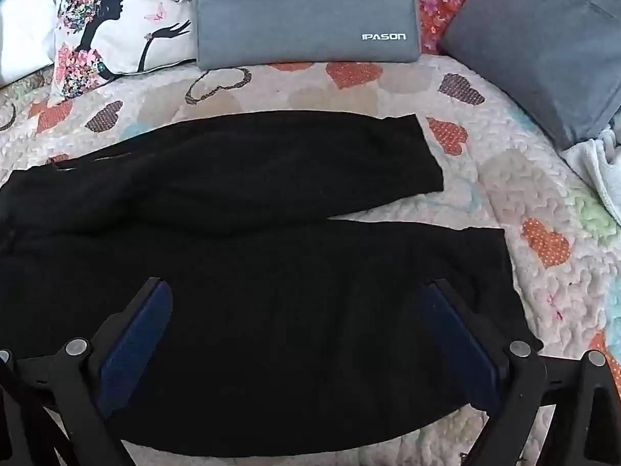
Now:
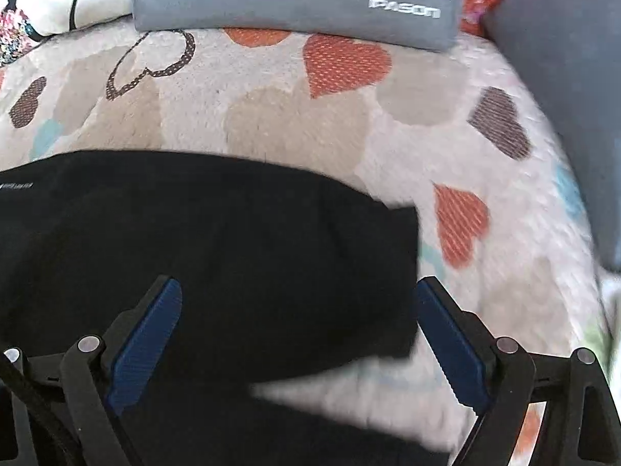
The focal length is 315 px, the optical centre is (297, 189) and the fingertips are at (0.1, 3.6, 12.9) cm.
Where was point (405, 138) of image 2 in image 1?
[401, 100]
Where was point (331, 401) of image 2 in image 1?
[403, 216]
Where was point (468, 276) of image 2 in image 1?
[464, 158]
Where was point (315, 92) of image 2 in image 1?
[340, 86]
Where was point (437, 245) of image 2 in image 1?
[438, 143]
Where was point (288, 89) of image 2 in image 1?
[323, 87]
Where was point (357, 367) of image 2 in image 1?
[412, 199]
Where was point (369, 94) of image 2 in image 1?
[374, 84]
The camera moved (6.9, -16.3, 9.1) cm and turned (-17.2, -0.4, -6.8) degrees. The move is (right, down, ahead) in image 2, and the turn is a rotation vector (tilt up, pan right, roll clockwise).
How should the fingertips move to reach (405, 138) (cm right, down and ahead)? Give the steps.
Same point in image 1: (401, 100)
Lens distortion: small
Without the rotation = (401, 100) rotated by (17.2, 0.4, 6.8) degrees = (436, 1)
Disparity in y = 1 - 138 = -137 px
Pixels from centre = 1 - 189 = -188 px
Depth = (focal length * move down - pixels from centre * move ahead) / disparity = (315 * (-16.3) - (-188) * 9.1) / (-137) = (-5134.5 - (-1710.8)) / (-137) = -3423.7 / (-137) = 25.0 cm
Right of the camera: about 9.0 cm
Down from the camera: about -4.3 cm
Offset = (right, down, depth) - fingertips = (9.0, -4.3, 25.0) - (0.1, 3.6, 12.9) = (8.9, -7.9, 12.1) cm
If I closed now, would that point be between the fingertips? no
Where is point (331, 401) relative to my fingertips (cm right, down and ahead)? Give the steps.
Same point in image 1: (403, 216)
Lens distortion: too large to triangulate
Depth: about 15.6 cm
Right of the camera: about 2.0 cm
Down from the camera: about 12.6 cm
Offset = (right, down, depth) - fingertips = (2.0, 12.6, 15.6) - (0.1, 3.6, 12.9) = (1.9, 9.0, 2.7) cm
If I closed now, would that point be between the fingertips? no
